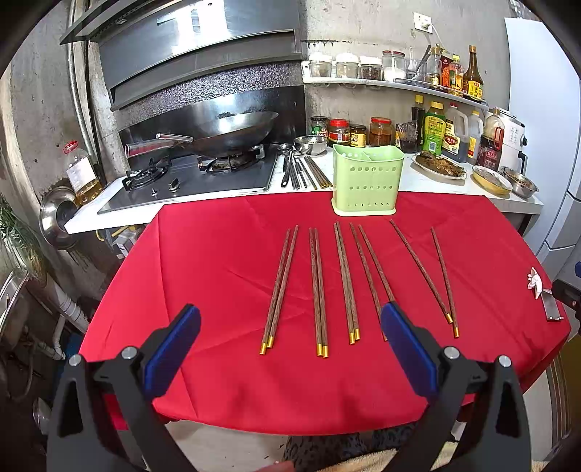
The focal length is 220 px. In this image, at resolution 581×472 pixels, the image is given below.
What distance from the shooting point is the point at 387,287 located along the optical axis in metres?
0.31

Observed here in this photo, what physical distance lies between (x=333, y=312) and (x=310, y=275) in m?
0.08

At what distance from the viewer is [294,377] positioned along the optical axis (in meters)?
0.23

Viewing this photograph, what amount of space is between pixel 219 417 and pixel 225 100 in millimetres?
983

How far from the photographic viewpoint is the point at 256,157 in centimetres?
72.9

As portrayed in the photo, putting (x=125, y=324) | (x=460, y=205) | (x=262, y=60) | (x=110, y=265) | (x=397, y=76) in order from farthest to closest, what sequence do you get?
(x=110, y=265), (x=262, y=60), (x=397, y=76), (x=460, y=205), (x=125, y=324)

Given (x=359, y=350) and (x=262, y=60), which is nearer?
(x=359, y=350)

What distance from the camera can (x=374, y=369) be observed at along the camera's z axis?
0.749 feet

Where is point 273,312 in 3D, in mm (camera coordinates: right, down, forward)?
(-23, 94, 303)

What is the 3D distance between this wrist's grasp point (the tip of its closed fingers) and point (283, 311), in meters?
0.19

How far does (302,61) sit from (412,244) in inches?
29.63

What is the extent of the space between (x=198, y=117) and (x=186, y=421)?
1011 mm

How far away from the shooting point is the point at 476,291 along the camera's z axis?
280mm

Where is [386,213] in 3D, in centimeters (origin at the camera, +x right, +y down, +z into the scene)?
(21.0, -6.8, 45.3)

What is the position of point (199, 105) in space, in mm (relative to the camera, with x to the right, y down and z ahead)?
(-384, -588, 757)

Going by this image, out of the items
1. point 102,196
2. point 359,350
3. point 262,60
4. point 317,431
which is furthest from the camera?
point 102,196

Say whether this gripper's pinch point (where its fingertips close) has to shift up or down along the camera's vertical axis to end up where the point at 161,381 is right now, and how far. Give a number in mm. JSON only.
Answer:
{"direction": "down", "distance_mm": 18}

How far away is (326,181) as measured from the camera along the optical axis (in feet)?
1.93

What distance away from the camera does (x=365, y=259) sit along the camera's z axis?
36.0cm

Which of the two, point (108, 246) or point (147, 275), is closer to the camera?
point (147, 275)

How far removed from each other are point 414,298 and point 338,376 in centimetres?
16.5

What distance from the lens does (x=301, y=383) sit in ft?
0.74

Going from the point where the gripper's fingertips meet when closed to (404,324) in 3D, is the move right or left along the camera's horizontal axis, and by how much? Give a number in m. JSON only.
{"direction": "right", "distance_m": 0.052}

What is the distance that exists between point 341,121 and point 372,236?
1.898 ft

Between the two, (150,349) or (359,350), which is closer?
(150,349)

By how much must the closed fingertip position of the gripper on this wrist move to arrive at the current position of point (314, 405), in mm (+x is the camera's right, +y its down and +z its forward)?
(28, 146, 74)

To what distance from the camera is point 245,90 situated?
72.5 cm
